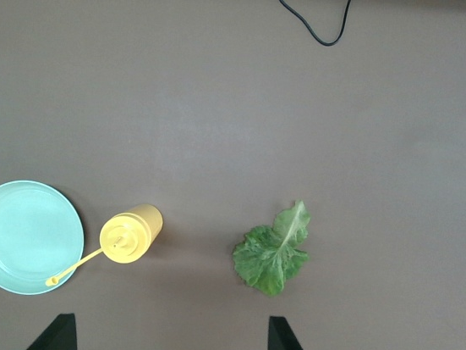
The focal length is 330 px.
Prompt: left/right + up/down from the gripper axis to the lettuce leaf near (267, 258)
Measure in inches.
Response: Right 5.3 inches; down 3.1 inches

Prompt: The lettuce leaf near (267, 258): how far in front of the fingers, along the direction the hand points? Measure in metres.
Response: 0.393 metres

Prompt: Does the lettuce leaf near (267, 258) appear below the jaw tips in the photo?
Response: No

